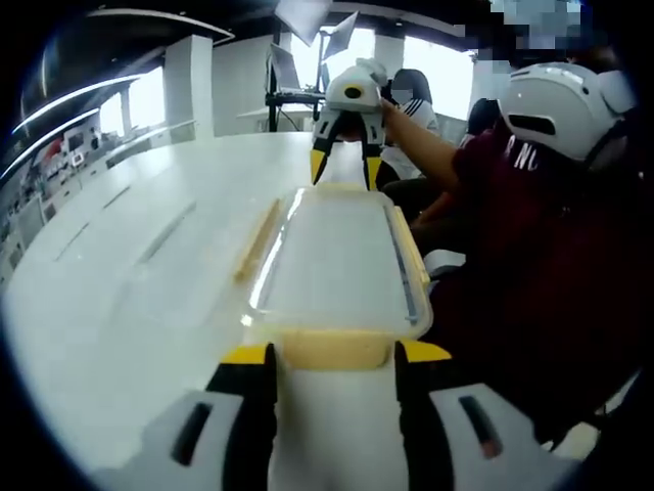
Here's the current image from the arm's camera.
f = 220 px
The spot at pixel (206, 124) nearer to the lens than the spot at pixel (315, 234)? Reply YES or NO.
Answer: NO
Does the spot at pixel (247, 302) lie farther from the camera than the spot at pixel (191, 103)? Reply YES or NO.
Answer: NO
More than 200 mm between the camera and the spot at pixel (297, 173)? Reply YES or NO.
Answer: YES
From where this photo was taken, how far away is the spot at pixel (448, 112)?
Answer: 3108 mm
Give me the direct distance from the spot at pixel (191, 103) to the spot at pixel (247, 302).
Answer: 4587 mm
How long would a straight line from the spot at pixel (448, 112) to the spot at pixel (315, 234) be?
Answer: 4439 mm
